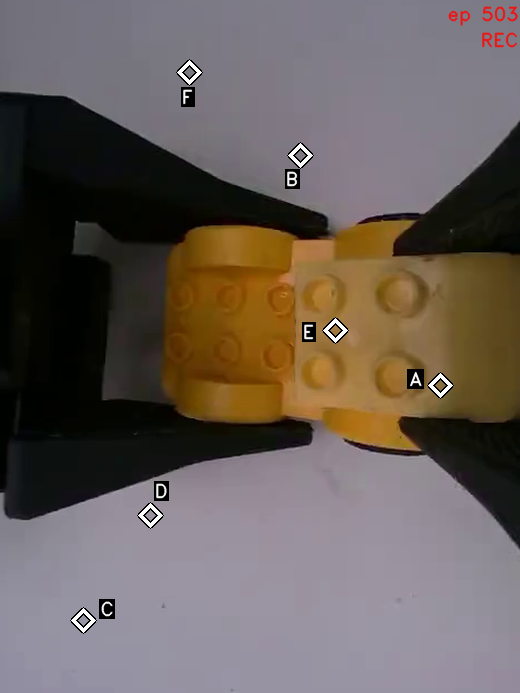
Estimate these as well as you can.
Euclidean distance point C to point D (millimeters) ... 62
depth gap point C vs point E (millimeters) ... 99
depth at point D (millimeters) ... 173
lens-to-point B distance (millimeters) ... 145
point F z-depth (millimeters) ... 159
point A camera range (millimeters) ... 80
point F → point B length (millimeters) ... 57
